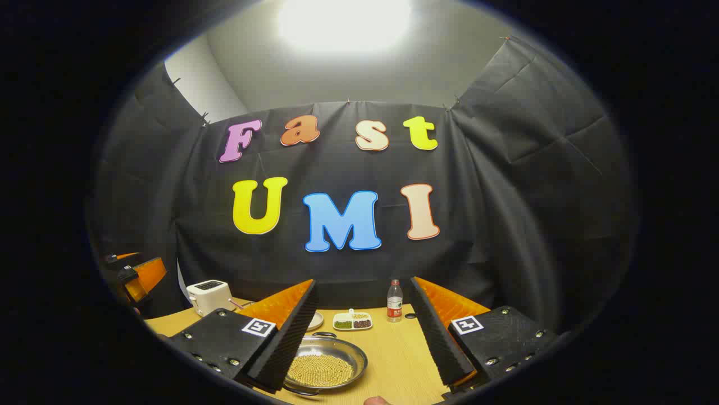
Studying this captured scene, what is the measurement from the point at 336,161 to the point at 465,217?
734mm

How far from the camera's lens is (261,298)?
0.720 m

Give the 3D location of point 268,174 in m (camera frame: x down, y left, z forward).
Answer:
(-0.193, 0.484, 0.846)

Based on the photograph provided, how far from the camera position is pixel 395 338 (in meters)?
0.454

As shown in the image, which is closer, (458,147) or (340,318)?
(340,318)

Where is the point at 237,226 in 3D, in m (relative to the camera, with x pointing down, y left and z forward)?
(0.117, 0.646, 0.778)

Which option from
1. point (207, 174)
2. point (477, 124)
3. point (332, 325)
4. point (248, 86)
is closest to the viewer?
point (332, 325)

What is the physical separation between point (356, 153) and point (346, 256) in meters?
0.576

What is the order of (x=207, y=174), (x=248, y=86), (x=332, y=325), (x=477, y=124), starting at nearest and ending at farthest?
(x=332, y=325)
(x=477, y=124)
(x=207, y=174)
(x=248, y=86)

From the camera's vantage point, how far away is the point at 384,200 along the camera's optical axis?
0.846 m

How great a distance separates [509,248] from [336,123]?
1.131 m

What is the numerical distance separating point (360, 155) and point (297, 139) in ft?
1.239

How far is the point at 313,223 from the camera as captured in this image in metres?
0.806

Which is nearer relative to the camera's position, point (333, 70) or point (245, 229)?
point (245, 229)

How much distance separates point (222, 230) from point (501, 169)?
1438 mm

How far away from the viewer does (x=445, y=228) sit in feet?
2.700

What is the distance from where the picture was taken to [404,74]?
5.131 ft

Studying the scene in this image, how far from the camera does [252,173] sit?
0.841 metres

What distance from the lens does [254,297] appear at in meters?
0.718

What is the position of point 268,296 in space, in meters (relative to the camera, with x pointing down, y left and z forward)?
(0.516, 0.473, 0.725)

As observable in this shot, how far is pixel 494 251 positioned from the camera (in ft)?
2.125

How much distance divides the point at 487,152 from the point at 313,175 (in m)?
0.874
